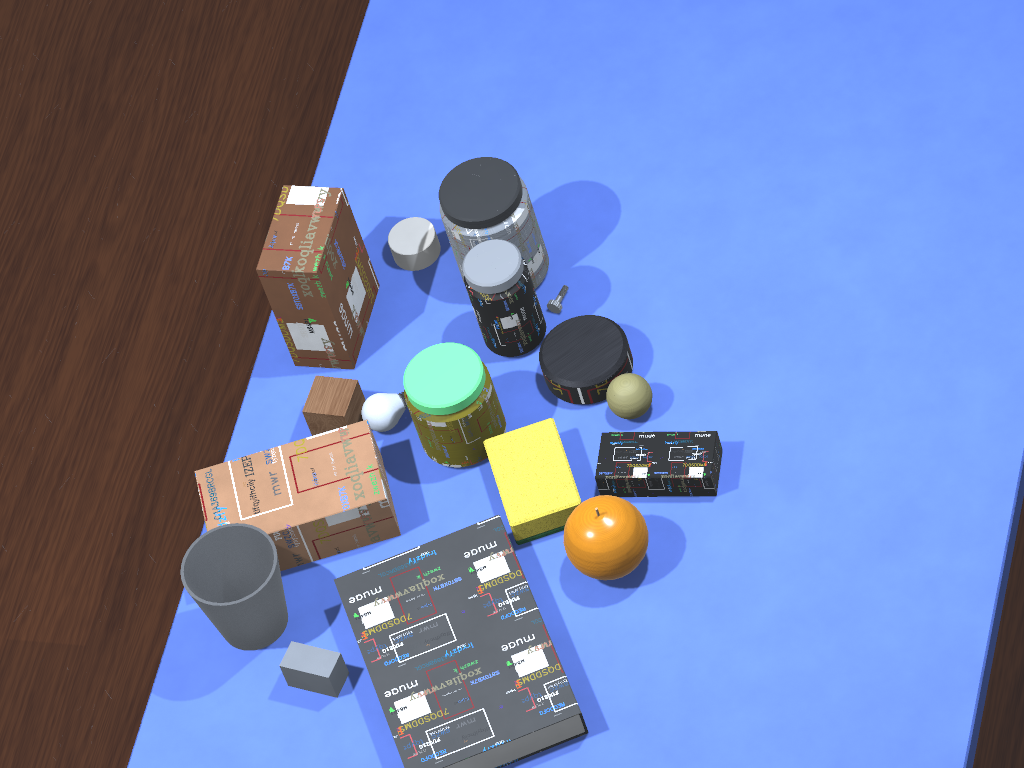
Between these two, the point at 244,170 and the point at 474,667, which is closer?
the point at 474,667

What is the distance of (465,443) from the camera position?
3980 millimetres

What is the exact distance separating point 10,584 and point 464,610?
1236 millimetres

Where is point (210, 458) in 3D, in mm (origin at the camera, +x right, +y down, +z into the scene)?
(-352, 87, 5038)

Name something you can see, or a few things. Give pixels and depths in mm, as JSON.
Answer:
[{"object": "box", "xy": [318, 276], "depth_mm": 4000}, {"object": "ball", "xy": [629, 396], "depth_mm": 3976}]

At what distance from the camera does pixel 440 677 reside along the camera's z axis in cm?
383.5

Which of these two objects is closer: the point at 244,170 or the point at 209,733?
the point at 209,733

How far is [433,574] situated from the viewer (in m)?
3.905

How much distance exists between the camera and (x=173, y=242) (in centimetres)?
525.3

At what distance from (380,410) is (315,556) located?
156 millimetres

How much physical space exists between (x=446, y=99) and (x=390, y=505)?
20.53 inches

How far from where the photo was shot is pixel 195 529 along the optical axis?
4979 mm

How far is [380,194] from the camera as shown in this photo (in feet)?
13.907

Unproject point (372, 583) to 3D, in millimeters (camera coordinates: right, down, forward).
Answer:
(-127, 181, 3913)

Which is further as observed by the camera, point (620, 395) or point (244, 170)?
point (244, 170)

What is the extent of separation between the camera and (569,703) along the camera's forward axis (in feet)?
12.435

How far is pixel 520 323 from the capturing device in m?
4.039

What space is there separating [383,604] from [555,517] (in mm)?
177
